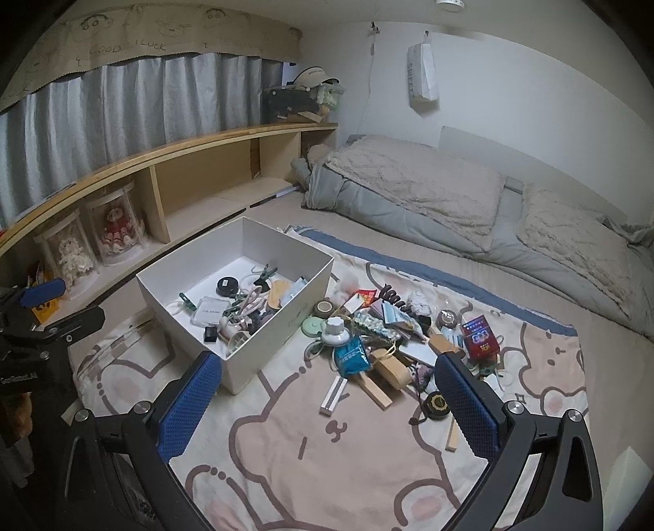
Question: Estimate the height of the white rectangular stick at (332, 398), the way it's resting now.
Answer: 1.9 centimeters

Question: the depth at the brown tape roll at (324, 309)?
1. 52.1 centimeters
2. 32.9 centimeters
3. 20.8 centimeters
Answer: 1

